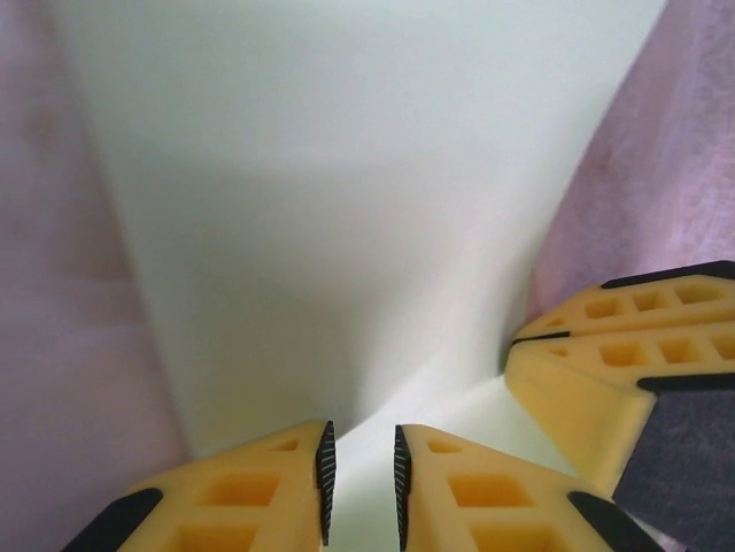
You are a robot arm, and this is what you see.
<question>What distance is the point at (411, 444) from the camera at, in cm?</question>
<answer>8.0</answer>
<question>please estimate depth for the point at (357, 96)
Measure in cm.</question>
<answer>8.5</answer>
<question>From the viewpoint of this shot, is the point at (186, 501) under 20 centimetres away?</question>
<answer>Yes</answer>
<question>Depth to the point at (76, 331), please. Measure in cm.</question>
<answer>6.3</answer>
